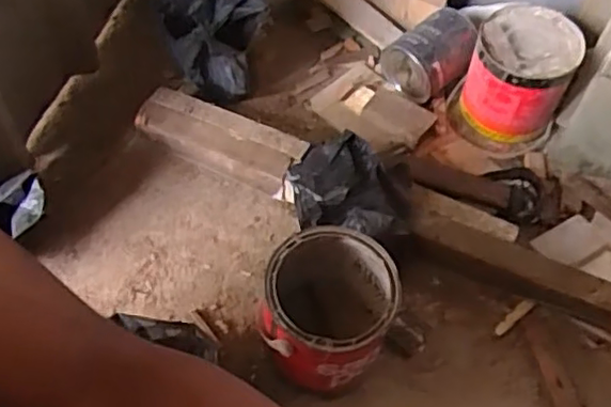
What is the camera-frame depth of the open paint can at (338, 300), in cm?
79.6
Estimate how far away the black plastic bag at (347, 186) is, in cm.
87.1
